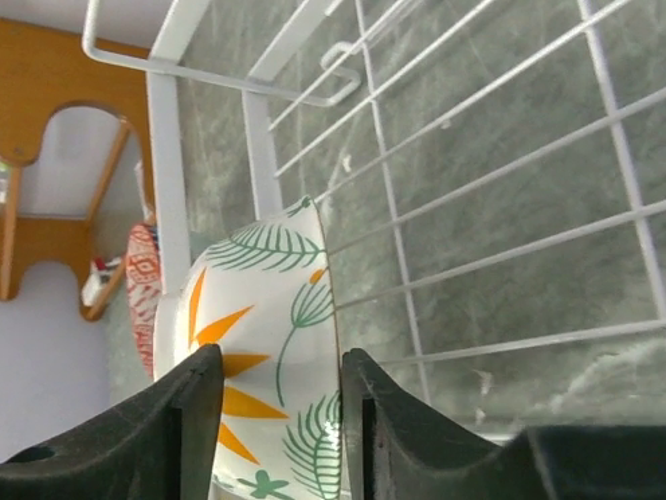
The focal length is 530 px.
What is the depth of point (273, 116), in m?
0.377
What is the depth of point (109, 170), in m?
0.774
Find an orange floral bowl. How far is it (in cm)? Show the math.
Position in the image: (258, 299)
Endpoints: (244, 228), (249, 498)
Apparent size = √((249 - 244)² + (498 - 228)²) = 270 px
True size ≈ 8.5 cm
Distance from the camera = focal length · true size / apparent size = 530 · 8.5 / 270 = 16.7 cm
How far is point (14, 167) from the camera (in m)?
0.475
